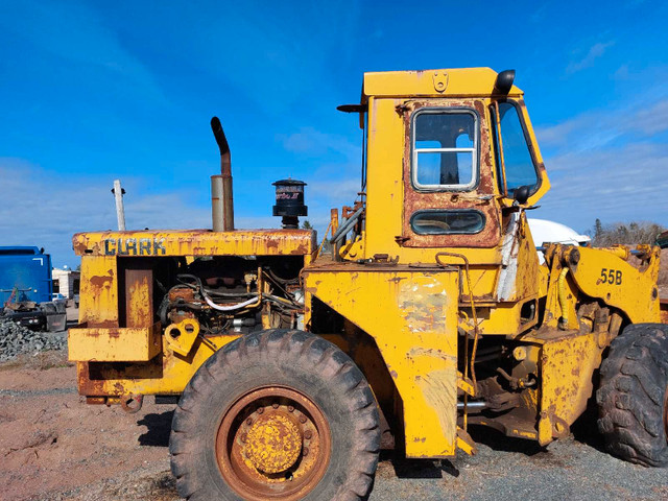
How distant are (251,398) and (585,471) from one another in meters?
2.84

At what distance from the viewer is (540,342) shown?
3703 millimetres

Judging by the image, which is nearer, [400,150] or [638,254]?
[400,150]

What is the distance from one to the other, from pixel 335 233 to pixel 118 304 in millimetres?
1919

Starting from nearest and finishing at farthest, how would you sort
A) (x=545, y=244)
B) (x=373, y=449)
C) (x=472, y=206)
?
(x=373, y=449) < (x=472, y=206) < (x=545, y=244)

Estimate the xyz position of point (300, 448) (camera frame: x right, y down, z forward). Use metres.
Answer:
(-0.23, 1.34, 3.11)

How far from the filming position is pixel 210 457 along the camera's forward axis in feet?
9.98

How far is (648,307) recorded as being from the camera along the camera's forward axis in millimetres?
4832

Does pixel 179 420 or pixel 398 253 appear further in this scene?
pixel 398 253

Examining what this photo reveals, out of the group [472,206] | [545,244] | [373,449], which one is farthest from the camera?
[545,244]

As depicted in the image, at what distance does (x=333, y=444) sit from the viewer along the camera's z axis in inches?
119

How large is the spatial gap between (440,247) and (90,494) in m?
3.35

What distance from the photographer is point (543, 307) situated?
4316 mm

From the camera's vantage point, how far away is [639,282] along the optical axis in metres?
4.72

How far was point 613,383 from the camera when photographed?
3.86m

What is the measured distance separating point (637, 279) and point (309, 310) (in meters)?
3.54

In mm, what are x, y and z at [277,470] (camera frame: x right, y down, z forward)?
(-382, 1475, 3090)

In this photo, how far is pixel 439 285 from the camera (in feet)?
10.3

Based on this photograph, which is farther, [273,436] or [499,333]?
[499,333]

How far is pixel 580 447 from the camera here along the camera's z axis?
4273 mm

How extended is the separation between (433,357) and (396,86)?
212cm

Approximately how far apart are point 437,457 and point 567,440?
207cm

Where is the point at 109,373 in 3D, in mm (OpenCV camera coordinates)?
(-1832, 999, 3748)
